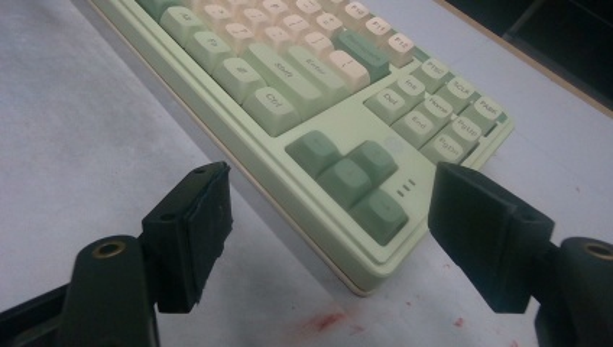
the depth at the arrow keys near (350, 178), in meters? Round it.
0.13 meters
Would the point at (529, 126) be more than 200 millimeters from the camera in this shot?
yep
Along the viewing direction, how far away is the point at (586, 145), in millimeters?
277 millimeters
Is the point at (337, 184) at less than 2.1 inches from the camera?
nope
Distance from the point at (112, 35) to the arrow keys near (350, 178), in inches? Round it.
6 inches
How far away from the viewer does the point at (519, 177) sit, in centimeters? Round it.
22 centimeters
